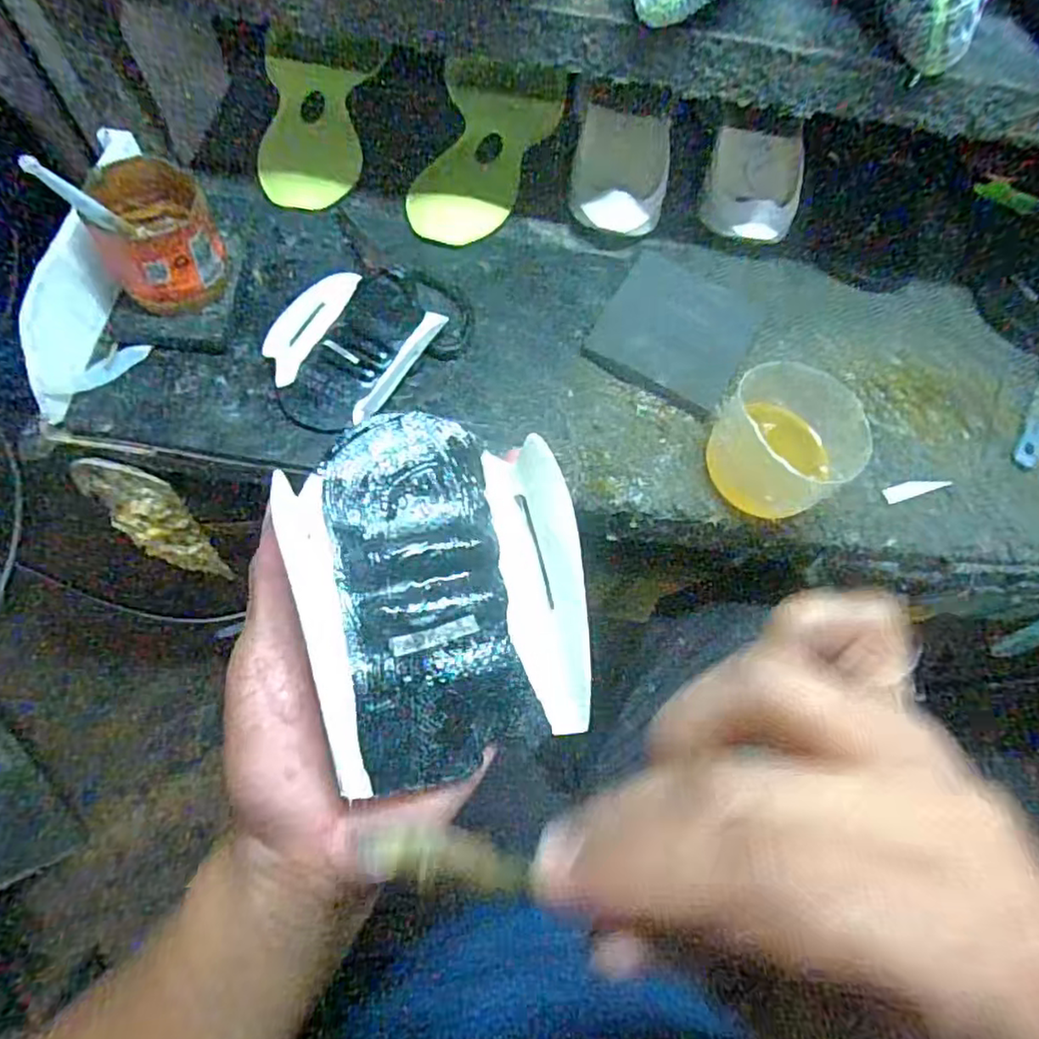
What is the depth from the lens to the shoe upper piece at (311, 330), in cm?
50.9
